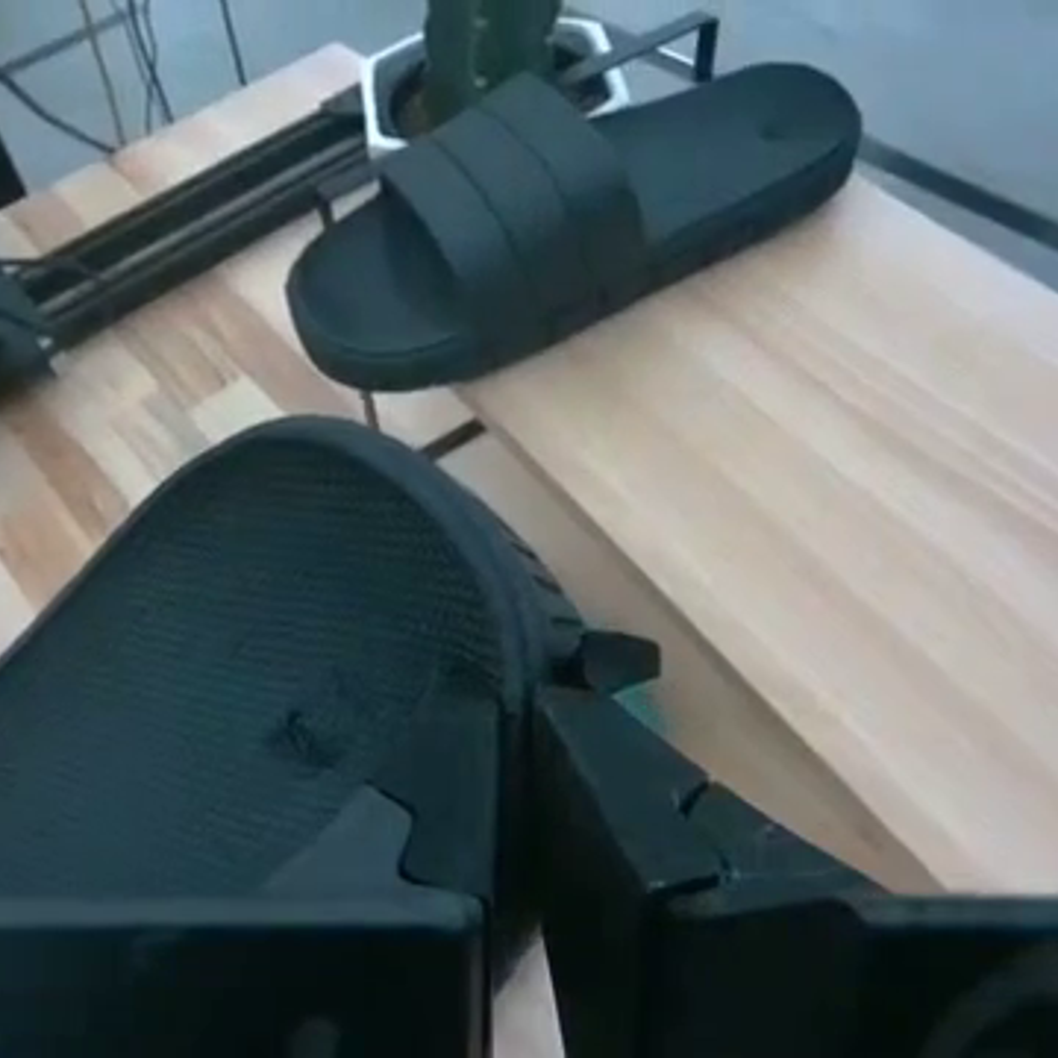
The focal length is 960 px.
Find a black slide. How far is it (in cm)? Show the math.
Position in the image: (545, 210)
Edge pixels: (508, 84), (620, 307)
Size in pixels = √((620 - 508)² + (307 - 84)²) = 250 px
Real size ≈ 9.2 cm
Depth = focal length × real size / size in pixels = 960 × 9.2 / 250 = 35.3 cm
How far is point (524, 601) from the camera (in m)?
0.110
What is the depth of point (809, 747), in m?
0.260
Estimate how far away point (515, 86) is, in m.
0.355
